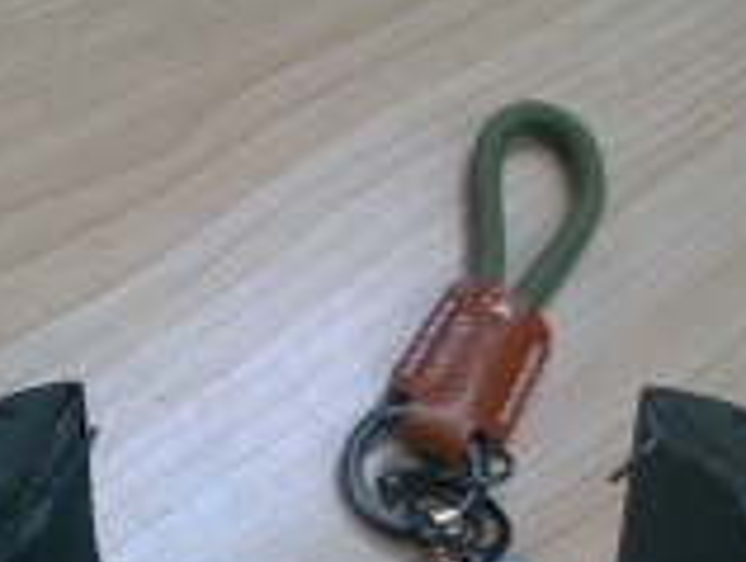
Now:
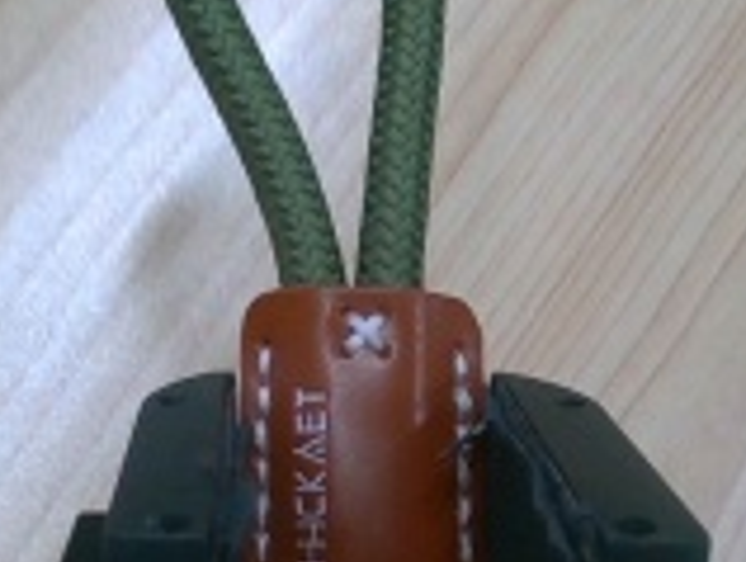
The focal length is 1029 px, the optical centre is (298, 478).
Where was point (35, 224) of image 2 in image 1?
[305, 175]
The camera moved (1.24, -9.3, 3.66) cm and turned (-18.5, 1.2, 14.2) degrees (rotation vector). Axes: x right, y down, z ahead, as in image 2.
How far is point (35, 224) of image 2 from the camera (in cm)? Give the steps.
Match in image 1: (305, 175)
Lens distortion: small
Corrected for the turn = (305, 175) rotated by (18.5, -1.2, -14.2) degrees = (150, -224)
Shift in y = -224 − 224 = -448 px
Pixels from centre = -224 − 478 = -702 px
Depth = (focal length × move down − pixels from centre × move ahead) / shift = (1029 × (-9.3) − (-702) × 3.66) / (-448) = (-9569.7 − (-2569.32)) / (-448) = -7000.38 / (-448) = 15.6 cm
